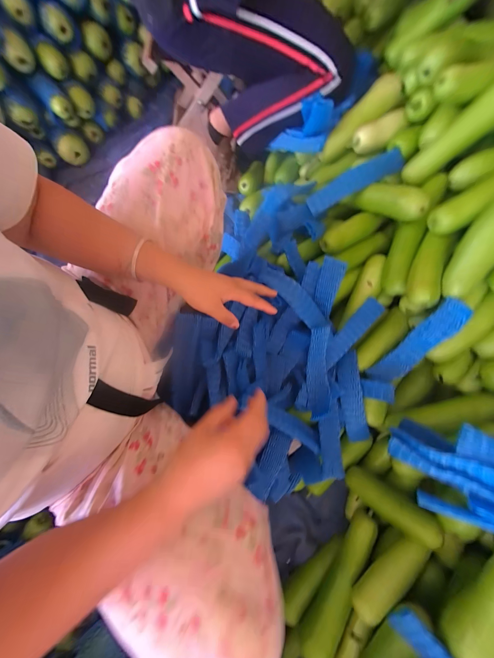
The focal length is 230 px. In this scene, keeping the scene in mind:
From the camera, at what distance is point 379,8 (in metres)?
0.648

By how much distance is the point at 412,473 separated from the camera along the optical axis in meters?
0.471

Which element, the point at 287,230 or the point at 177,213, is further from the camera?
the point at 287,230

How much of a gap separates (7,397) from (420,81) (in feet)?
2.886

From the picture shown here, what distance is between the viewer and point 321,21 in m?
0.517

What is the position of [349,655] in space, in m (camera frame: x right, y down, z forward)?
(0.190, 0.604, 0.425)

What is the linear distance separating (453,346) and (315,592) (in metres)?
0.617

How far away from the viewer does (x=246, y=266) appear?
458mm

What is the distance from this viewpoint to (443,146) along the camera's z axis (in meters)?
0.473

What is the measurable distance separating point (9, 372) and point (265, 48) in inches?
31.13

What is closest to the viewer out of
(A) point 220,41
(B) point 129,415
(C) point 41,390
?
(C) point 41,390

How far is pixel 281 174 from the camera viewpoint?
0.731 meters

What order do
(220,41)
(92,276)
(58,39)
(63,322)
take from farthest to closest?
1. (58,39)
2. (220,41)
3. (92,276)
4. (63,322)

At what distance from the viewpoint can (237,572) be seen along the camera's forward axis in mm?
249

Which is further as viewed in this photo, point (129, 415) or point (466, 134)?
point (466, 134)

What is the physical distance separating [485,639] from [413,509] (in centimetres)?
15.5

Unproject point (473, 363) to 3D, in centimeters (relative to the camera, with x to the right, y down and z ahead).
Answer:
(48.0, 7.4, 48.8)

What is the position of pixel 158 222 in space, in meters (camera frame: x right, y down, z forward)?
(-0.131, -0.158, 0.340)

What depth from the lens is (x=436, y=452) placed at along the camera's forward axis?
1.314 ft

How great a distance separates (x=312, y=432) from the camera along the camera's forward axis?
0.533 m

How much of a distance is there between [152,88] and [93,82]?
0.203 metres

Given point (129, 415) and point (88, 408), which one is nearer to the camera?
point (88, 408)

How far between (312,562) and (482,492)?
1.331 ft
